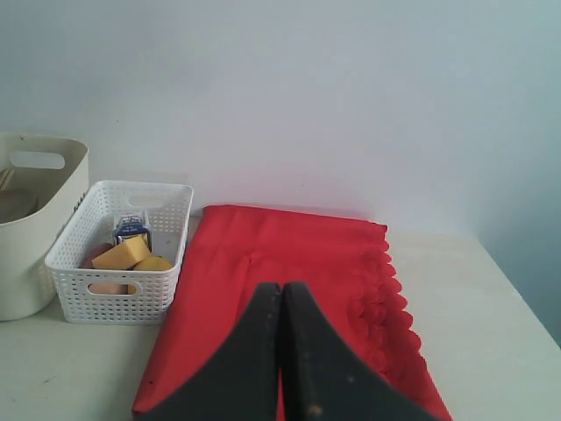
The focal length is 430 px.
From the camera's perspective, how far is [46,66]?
64.0 centimetres

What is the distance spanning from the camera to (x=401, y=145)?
0.702m

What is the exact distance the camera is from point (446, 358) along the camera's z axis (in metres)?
0.539

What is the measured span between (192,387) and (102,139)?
2.277 feet

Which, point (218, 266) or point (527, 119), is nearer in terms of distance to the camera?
point (218, 266)

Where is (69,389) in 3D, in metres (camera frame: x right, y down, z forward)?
(-0.215, 0.202, 0.448)

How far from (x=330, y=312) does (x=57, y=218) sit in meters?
0.362

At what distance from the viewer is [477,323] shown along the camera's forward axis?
60.0 centimetres

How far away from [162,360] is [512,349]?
43.9cm

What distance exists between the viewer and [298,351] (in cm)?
8.2

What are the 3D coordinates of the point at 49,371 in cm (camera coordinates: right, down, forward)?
(-24.4, 19.0, 46.5)

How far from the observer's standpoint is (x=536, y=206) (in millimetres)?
760

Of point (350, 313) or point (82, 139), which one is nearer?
point (350, 313)

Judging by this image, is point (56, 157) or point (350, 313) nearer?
point (350, 313)

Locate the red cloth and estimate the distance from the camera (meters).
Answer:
(289,255), 0.659 meters

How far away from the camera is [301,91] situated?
0.657 m

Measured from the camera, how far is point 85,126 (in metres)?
0.687

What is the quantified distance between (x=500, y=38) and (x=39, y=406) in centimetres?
72.2
